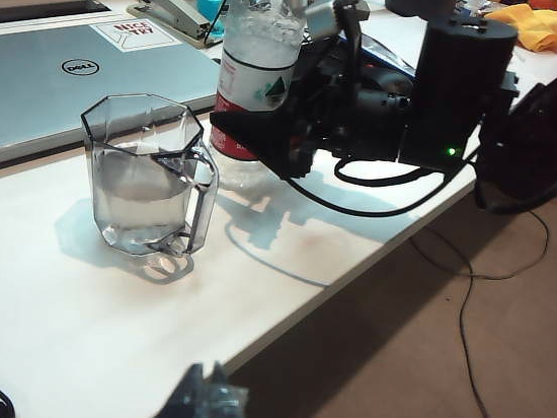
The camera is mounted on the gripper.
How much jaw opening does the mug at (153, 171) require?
8.9 cm
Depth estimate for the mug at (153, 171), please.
29.9 cm.
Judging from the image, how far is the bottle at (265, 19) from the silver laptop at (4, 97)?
28.1 cm
